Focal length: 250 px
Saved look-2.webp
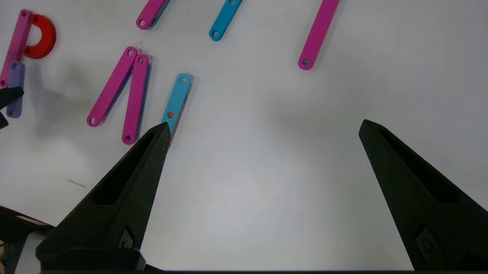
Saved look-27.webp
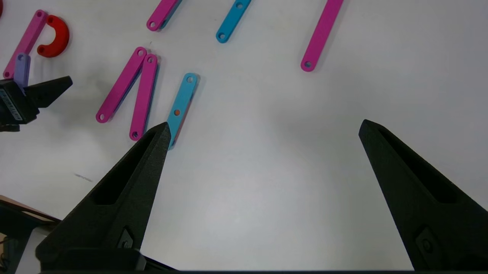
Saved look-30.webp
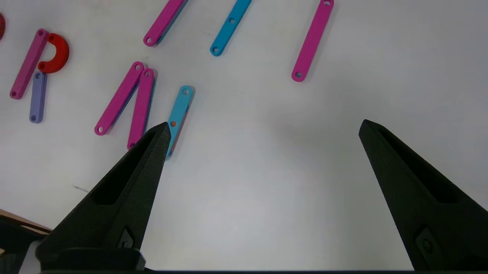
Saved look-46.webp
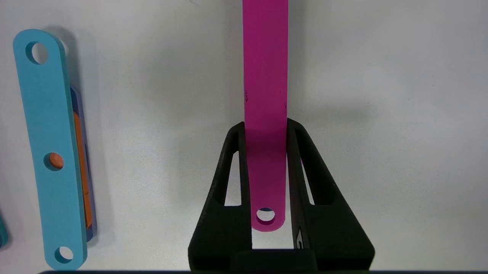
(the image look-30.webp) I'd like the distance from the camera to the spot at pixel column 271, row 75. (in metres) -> 0.360 m
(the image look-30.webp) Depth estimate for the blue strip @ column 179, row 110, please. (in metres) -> 0.364 m
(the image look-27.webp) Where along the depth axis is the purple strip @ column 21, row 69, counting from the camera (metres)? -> 0.330 m
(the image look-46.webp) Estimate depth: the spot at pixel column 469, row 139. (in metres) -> 0.129 m
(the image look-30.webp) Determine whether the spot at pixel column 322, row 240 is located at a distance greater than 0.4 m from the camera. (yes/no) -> no
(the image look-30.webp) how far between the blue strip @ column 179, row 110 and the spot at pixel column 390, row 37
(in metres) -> 0.316 m
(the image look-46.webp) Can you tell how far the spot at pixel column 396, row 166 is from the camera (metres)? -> 0.131 m
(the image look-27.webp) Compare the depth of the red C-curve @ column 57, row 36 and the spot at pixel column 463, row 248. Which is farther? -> the red C-curve @ column 57, row 36
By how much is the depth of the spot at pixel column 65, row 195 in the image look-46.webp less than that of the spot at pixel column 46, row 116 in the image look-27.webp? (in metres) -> 0.276 m
